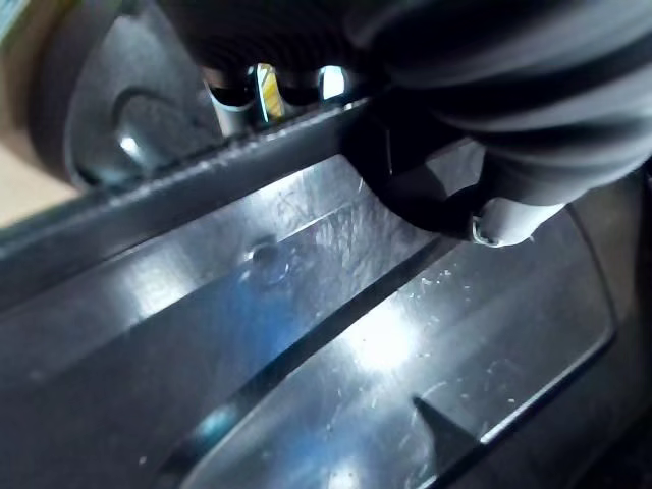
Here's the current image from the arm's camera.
Input: From where this photo was taken, how far away is the surface at (307, 475) (millimeters)?
Output: Estimated at 130mm.
Input: How far does the surface at (318, 435) sit from the surface at (307, 475) (millimeters)?
Output: That's roughly 24mm.
Input: What distance separates the surface at (354, 255) from the camera (millimeters)?
Output: About 109mm.
Input: What's the additional depth of the surface at (318, 435) compared with the surface at (306, 136) (millimeters)?
Output: The surface at (318, 435) is farther by 42mm.
Input: Estimate the camera's range to the surface at (197, 243). Give it in millimeters.
Output: Looks like 88mm.
